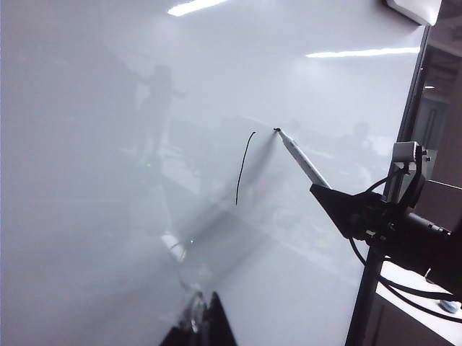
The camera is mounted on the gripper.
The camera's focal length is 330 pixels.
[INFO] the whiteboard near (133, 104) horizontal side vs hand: left
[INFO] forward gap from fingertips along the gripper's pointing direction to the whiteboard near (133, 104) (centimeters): 26.2
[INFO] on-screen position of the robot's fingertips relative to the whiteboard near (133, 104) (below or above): below
